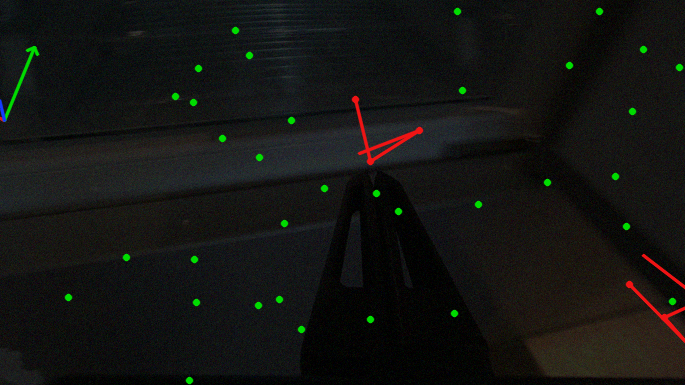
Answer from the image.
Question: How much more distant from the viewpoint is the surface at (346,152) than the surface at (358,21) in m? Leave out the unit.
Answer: 0.053

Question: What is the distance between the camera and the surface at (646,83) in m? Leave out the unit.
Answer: 0.215

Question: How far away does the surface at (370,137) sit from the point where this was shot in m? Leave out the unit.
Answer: 0.351

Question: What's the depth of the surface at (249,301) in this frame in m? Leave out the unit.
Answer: 0.360

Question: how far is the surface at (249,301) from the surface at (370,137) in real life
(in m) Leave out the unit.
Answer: 0.212

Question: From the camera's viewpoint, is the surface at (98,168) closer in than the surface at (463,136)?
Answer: yes

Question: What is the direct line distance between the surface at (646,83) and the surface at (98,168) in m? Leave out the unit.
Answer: 0.421

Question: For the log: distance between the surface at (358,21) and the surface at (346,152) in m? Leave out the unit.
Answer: 0.121

